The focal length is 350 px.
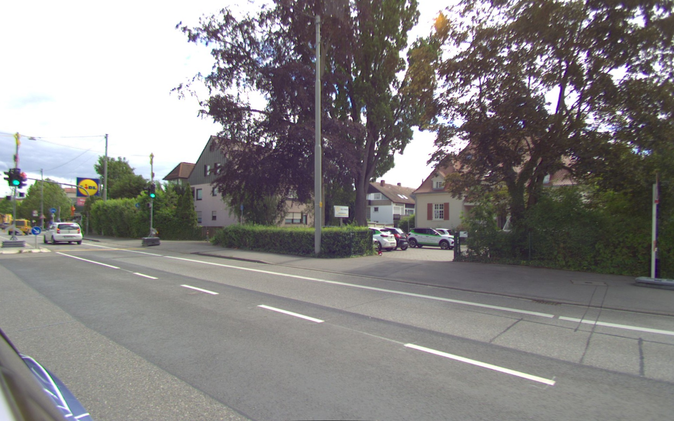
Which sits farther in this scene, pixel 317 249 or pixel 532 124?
pixel 317 249

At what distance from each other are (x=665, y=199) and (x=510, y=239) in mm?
4268

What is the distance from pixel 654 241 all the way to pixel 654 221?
103 cm

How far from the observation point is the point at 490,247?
1307 centimetres

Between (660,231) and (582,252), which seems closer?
(660,231)

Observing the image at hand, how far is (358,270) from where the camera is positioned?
39.6 feet

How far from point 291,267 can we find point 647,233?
1118 centimetres

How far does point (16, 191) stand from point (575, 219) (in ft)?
83.5

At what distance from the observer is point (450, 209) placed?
36.7 m

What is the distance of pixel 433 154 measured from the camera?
12613 millimetres

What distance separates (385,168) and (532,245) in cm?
2038

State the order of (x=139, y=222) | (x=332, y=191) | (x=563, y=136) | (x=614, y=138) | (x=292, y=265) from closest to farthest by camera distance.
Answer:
(x=614, y=138) < (x=563, y=136) < (x=292, y=265) < (x=139, y=222) < (x=332, y=191)

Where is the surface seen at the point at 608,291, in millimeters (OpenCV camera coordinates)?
(6489, 1873, 8226)

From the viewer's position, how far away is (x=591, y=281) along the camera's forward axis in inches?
371

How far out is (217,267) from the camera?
1286 centimetres

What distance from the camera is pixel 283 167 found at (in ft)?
77.0

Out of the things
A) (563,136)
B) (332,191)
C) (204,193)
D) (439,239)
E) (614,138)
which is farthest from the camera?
(204,193)

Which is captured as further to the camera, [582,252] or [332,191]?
[332,191]

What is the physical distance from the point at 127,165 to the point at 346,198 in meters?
35.5

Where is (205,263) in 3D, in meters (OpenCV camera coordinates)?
(-5.22, 2.19, 14.54)

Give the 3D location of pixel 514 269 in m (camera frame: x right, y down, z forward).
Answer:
(5.95, 1.92, 11.42)

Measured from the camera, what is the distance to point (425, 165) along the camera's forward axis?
41.9ft

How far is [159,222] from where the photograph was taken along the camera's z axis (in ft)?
96.5
